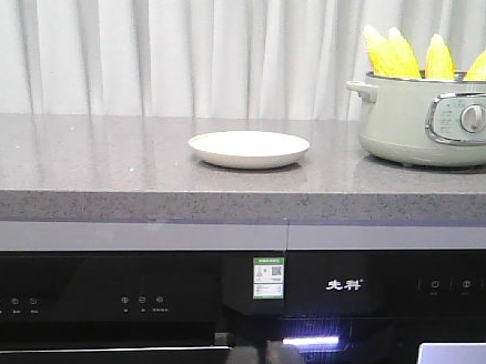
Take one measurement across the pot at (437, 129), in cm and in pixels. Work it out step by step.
Actual size ≈ 12.4 cm
Endpoints: (437, 165), (438, 80)
Size in pixels = √((438 - 437)² + (165 - 80)²) = 85 px
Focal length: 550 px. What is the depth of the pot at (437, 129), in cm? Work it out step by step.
Distance = focal length · actual size / size in pixels = 550 · 12.4 / 85 = 80.2 cm
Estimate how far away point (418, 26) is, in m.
1.280
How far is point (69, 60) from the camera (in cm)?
125.6
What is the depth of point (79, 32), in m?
1.241
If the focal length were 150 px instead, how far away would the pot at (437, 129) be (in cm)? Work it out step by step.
Distance = focal length · actual size / size in pixels = 150 · 12.4 / 85 = 21.9 cm
